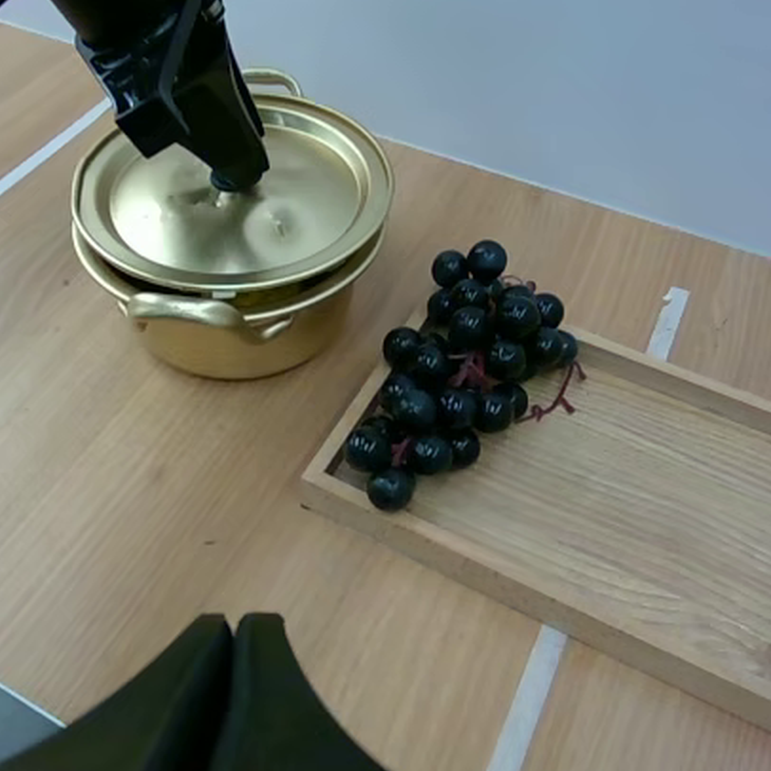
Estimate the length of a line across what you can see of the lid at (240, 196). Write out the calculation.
Real size ≈ 16.6 cm
Edge pixels: (85, 239), (384, 158)
Apparent size = √((384 − 85)² + (239 − 158)²) = 310 px
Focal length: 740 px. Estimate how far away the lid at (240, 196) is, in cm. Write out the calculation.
Depth = focal length × real size ÷ apparent size = 740 × 16.6 ÷ 310 = 39.6 cm
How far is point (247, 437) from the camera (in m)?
0.390
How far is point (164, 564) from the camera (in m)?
0.347
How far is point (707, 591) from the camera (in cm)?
33.0
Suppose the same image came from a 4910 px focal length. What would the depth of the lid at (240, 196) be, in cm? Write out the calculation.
Depth = focal length × real size ÷ apparent size = 4910 × 16.6 ÷ 310 = 262.9 cm
